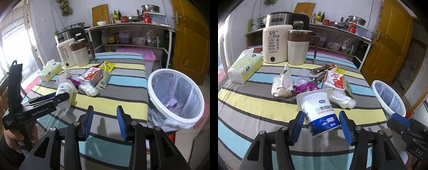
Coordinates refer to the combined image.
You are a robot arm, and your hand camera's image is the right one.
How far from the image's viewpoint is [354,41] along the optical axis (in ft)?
3.516

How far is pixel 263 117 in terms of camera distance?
4.86 inches

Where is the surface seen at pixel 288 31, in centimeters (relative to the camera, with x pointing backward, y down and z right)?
(-20.7, -20.9, -11.9)

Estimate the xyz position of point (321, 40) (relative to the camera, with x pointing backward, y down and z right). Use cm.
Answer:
(-100.3, -73.5, -0.8)

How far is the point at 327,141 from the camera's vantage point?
4.79 inches

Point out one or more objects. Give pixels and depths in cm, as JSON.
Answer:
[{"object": "striped tablecloth", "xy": [257, 102], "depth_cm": 14.1}]

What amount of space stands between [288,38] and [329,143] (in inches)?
12.71

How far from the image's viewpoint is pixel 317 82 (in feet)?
0.742

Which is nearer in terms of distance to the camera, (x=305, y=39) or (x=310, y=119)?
(x=310, y=119)

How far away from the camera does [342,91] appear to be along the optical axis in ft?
0.600

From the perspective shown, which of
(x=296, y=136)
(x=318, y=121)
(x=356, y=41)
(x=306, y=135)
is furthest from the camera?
(x=356, y=41)

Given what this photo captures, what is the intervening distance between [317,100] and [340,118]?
0.042 meters

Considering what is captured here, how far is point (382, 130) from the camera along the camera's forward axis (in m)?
0.152

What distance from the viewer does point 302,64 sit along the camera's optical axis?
30.4 centimetres

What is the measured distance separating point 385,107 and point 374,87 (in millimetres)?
101

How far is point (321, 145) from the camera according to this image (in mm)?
115

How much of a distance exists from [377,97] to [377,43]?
106.5 cm

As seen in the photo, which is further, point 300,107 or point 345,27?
point 345,27
